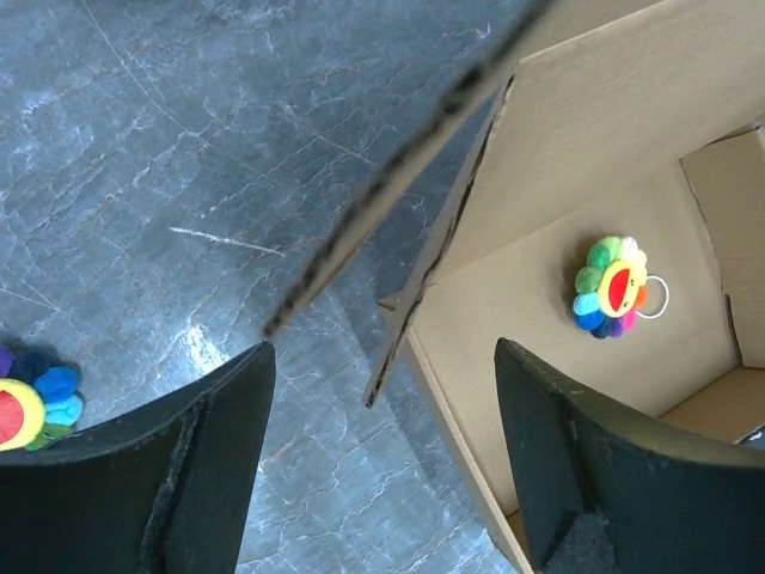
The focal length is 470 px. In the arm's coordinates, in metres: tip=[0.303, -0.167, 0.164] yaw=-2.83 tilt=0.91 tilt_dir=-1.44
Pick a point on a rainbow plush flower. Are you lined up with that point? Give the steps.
Rainbow plush flower: at (610, 286)
Where the gripper would land if lowered straight down: (333, 320)
Offset right in the image ≈ 0.182 m
Offset up in the image ≈ 0.020 m
Image right, in the arm's axes = (cos(yaw), sin(yaw)) = (cos(-2.83), sin(-2.83)) = (-0.952, -0.307)
Image up, in the arm's axes = (-sin(yaw), cos(yaw)) = (0.307, -0.952)
Move = offset right × image right + offset up × image up = 0.182 × (-0.952, -0.307) + 0.020 × (0.307, -0.952) = (-0.167, -0.075) m
New position = tip + move = (0.303, -0.167) + (-0.167, -0.075) = (0.136, -0.242) m
Distance to move = √((-0.167)² + (-0.075)²) = 0.183 m
Lined up (within 0.02 m)? 0.183 ≥ 0.02, so no
